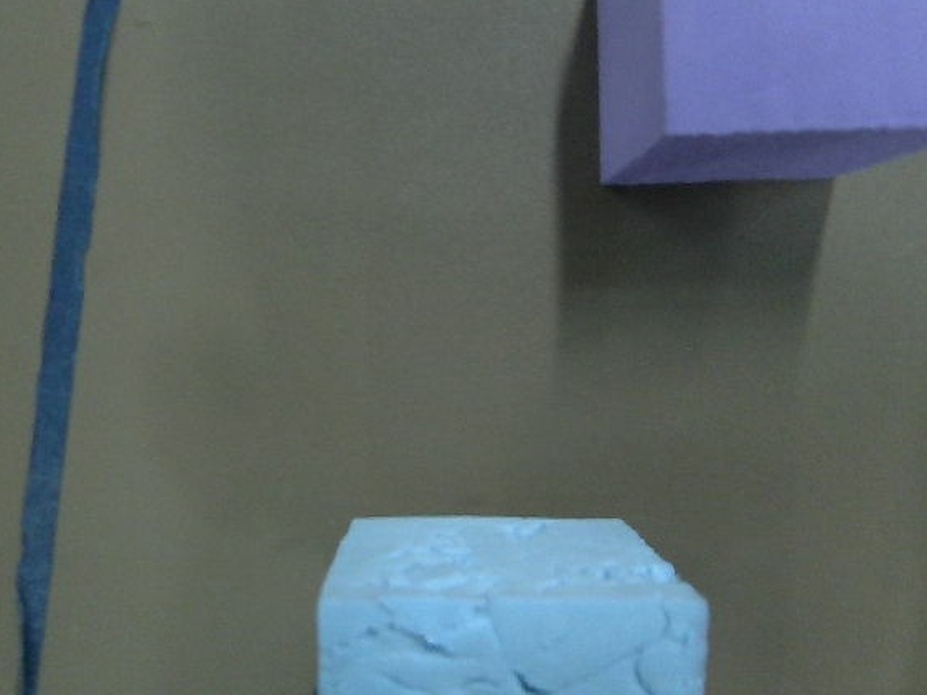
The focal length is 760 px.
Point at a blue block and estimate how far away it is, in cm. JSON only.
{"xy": [513, 616], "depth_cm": 11.1}
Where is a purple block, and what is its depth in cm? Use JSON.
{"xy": [777, 40], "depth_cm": 13.9}
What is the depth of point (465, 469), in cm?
20.2
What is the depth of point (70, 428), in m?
0.206
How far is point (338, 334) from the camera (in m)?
0.203
